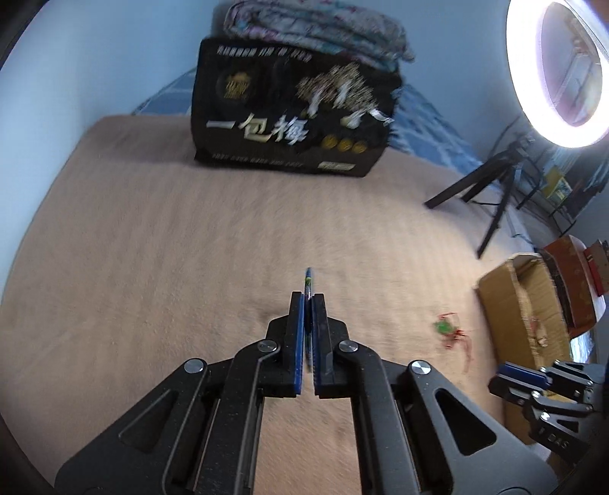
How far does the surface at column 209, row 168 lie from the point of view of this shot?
Its depth is about 25.8 cm.
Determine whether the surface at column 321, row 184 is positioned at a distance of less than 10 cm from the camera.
Nope.
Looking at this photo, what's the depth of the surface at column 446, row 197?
That's 30.8 cm.
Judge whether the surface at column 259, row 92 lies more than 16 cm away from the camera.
Yep.
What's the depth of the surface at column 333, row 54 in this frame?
Maybe 18.7 cm.
